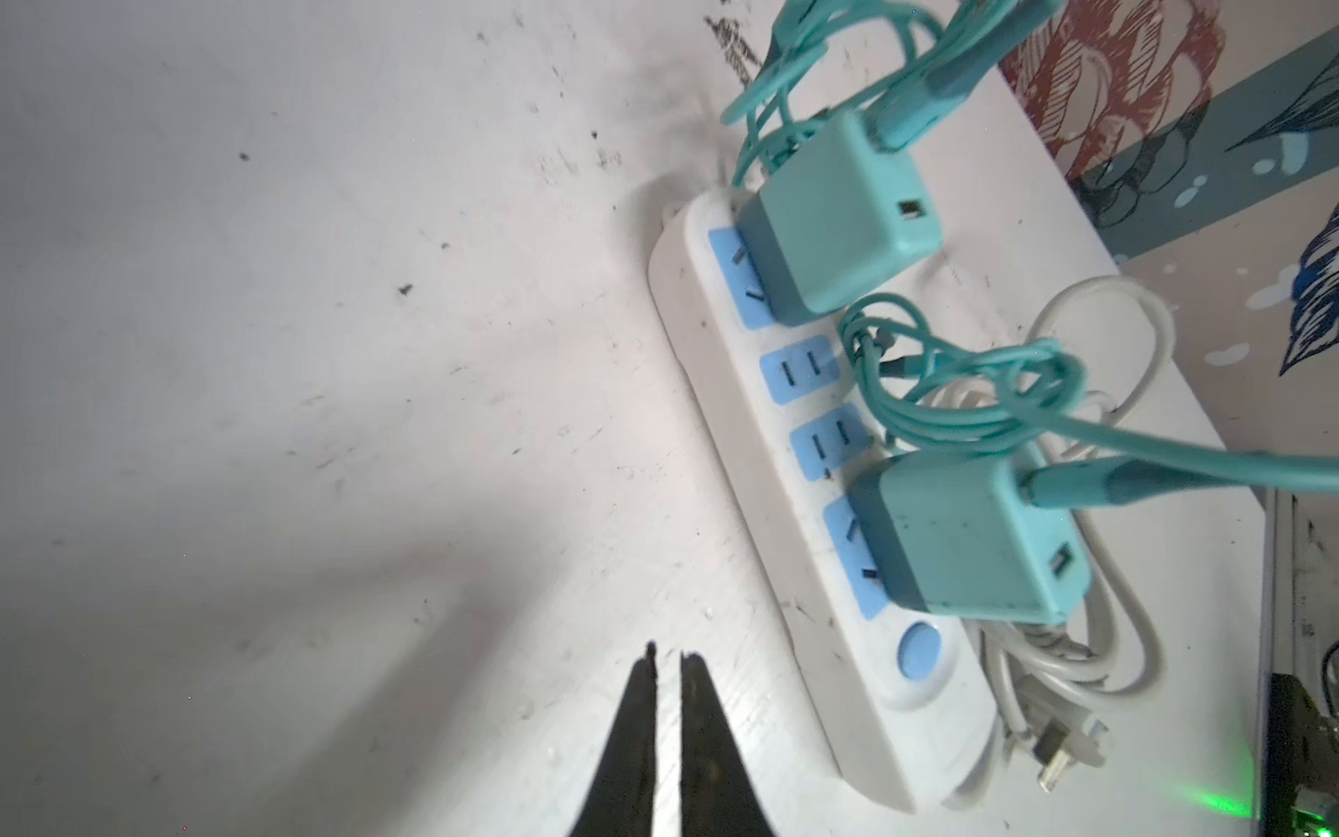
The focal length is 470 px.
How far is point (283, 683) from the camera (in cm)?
10.1
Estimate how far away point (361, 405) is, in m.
0.12
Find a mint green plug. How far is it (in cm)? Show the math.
Pixel: (839, 222)
Edge pixels: (793, 156), (874, 288)
Size in the image = √((874 − 793)² + (288 − 156)²) = 155 px
Real size ≈ 4.1 cm
Depth = focal length × real size ÷ size in the image = 470 × 4.1 ÷ 155 = 12.4 cm
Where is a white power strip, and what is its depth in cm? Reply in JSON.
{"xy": [895, 681], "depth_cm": 14.2}
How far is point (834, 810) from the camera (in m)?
0.15
